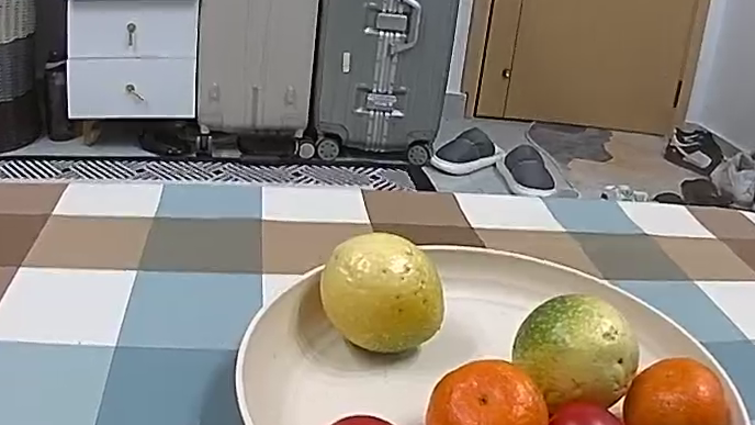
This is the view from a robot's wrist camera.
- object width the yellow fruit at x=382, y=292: 5 cm.
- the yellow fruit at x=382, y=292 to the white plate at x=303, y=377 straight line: 5 cm.
